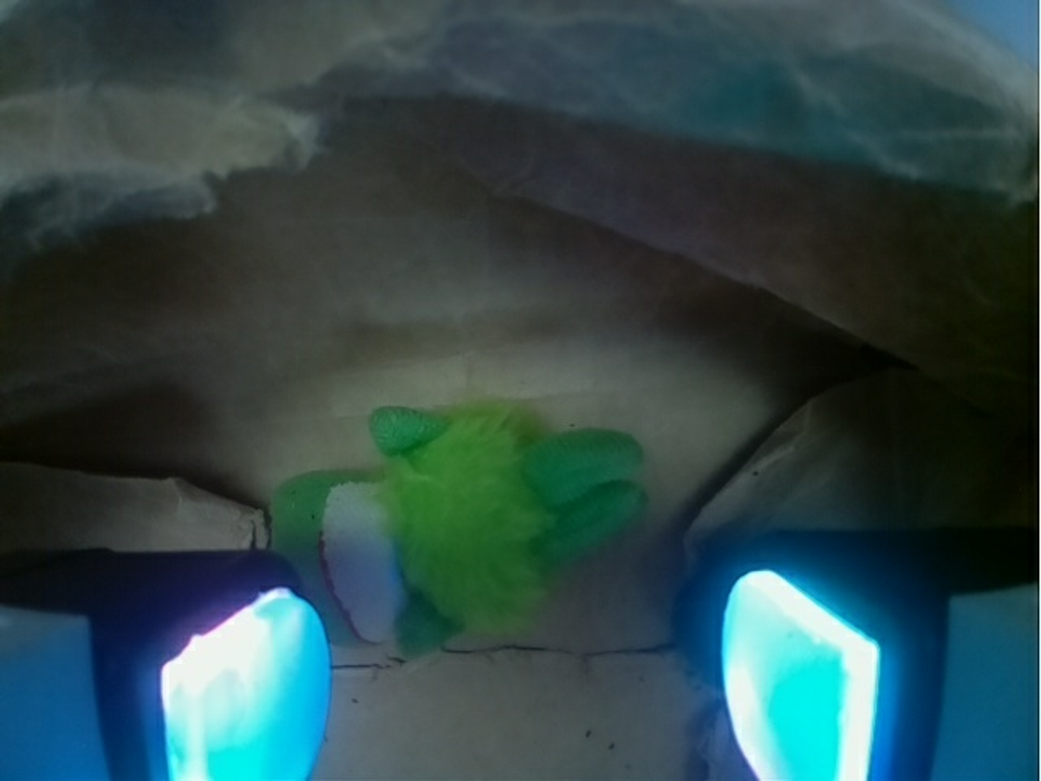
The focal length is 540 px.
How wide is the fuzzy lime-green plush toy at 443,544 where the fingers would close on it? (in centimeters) 4.1 cm
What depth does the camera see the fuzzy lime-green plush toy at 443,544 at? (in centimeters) 9.6 cm
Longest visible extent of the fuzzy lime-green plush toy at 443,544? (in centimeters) 6.8 cm
